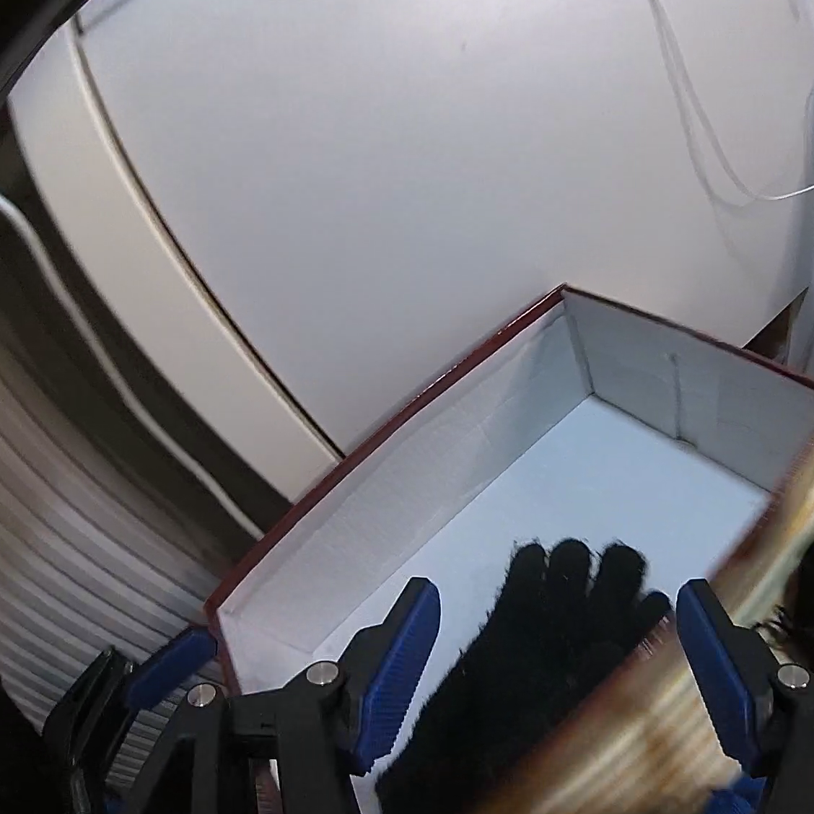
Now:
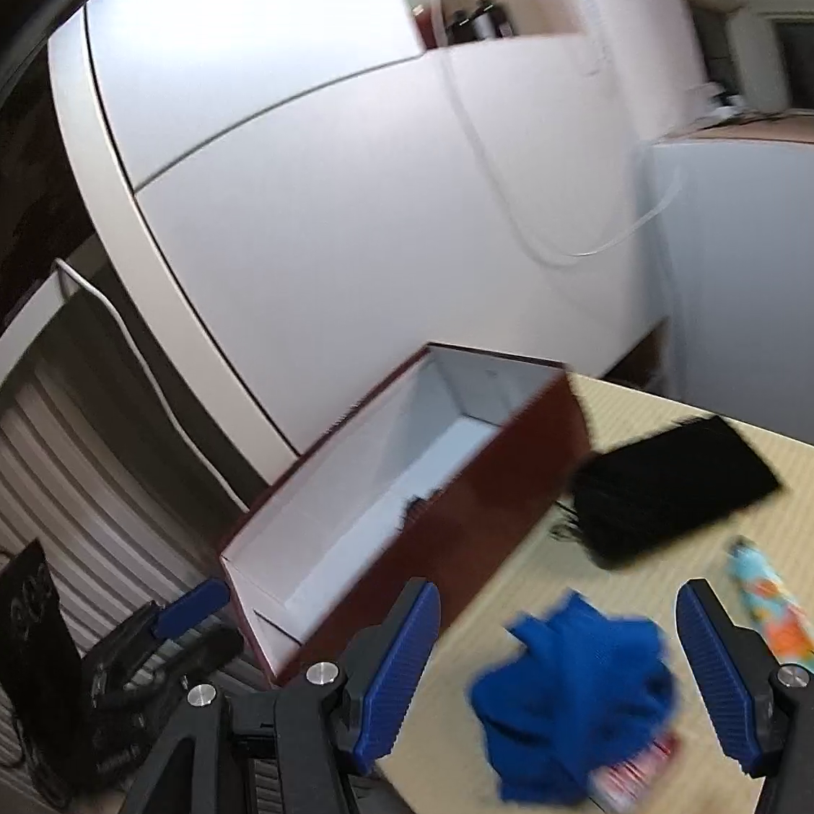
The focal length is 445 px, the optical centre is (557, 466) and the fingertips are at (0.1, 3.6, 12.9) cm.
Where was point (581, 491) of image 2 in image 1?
[807, 588]
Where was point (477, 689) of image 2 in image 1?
out of view
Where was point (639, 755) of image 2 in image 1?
out of view
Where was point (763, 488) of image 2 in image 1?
out of view
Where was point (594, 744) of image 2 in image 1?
out of view
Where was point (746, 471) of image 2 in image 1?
out of view
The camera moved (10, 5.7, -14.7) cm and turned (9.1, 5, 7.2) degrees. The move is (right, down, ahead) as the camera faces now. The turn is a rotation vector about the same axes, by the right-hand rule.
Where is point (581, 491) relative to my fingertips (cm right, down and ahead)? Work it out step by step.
Match in image 1: (807, 588)
Lens distortion: too large to triangulate
Depth ≈ 32.6 cm
Right of the camera = (x - centre x) × depth / focal length = (581 - 557) × 32.6 / 445 = 1.8 cm
Down from the camera = (y - centre y) × depth / focal length = (491 - 466) × 32.6 / 445 = 1.8 cm
From the fingertips = (right, down, depth) - fingertips = (1.8, 1.8, 32.6) - (0.1, 3.6, 12.9) = (1.7, -1.8, 19.7) cm
Between the fingers? no
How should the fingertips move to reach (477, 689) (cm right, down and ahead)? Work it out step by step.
Match in image 1: out of view, so can't triangulate
Depth ≈ 25.2 cm
Right of the camera ≈ -5.1 cm
Down from the camera ≈ 14.0 cm
From the fingertips = (right, down, depth) - fingertips = (-5.1, 14.0, 25.2) - (0.1, 3.6, 12.9) = (-5.2, 10.4, 12.3) cm
Between the fingers? no
